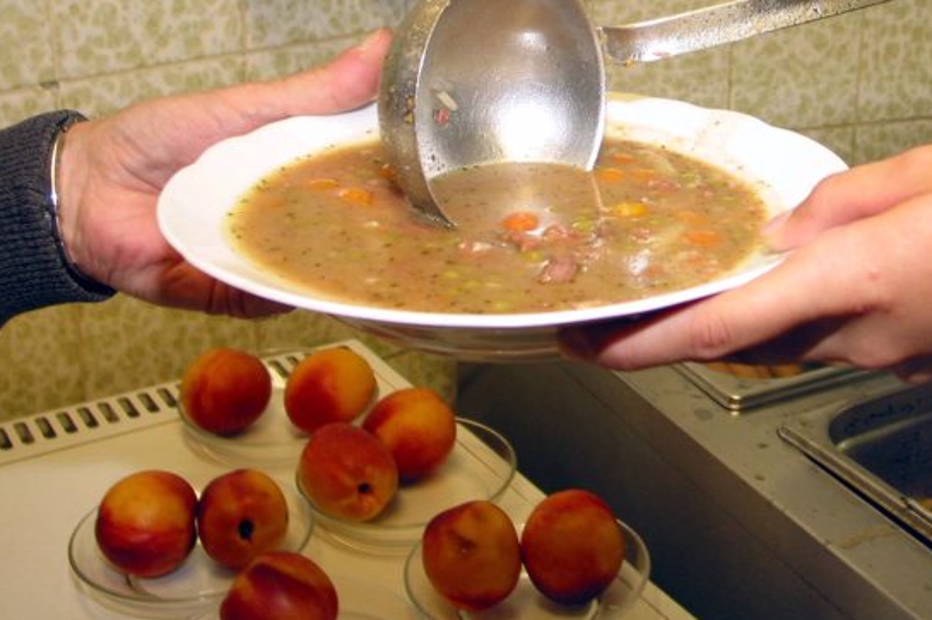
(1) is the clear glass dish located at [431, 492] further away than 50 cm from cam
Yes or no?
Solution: Yes.
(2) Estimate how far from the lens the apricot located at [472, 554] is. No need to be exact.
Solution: Approximately 87 cm.
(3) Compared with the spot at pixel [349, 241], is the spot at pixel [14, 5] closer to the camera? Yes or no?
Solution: No.
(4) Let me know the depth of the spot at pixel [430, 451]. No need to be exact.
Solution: Approximately 97 cm.
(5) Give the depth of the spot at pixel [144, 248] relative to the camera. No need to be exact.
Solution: Approximately 93 cm.
